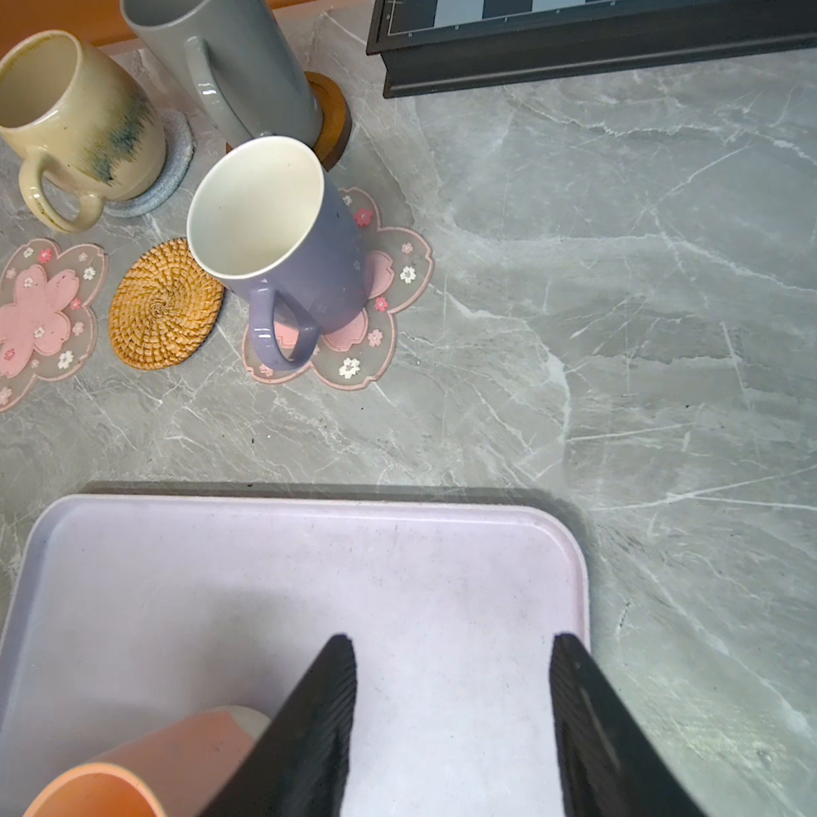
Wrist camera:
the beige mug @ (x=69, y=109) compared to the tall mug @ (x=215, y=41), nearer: The tall mug
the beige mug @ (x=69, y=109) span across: 9.6 cm
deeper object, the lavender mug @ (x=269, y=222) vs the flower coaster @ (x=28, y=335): The flower coaster
